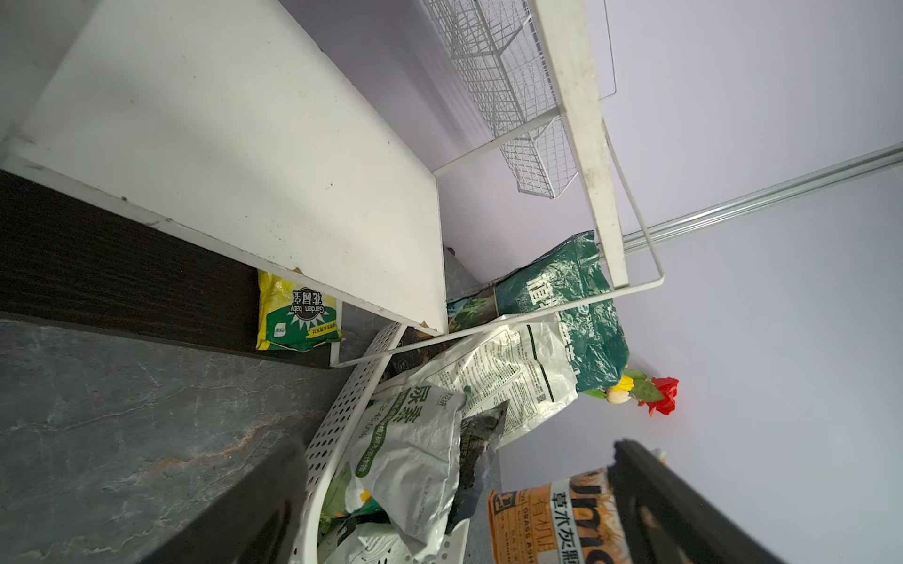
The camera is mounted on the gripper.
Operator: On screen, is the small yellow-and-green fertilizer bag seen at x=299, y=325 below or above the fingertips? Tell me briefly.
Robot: In the frame, the small yellow-and-green fertilizer bag seen at x=299, y=325 is above the fingertips.
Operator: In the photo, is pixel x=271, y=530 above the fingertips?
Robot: No.
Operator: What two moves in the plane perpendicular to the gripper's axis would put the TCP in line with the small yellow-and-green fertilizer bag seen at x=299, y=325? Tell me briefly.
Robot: Move 6.6 inches to the left and 4.3 inches down.
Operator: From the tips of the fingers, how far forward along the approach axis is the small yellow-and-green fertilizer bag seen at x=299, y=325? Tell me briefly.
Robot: Around 8.8 inches forward.
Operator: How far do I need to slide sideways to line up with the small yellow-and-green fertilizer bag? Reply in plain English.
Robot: Roughly 6.6 inches to the left for the small yellow-and-green fertilizer bag.
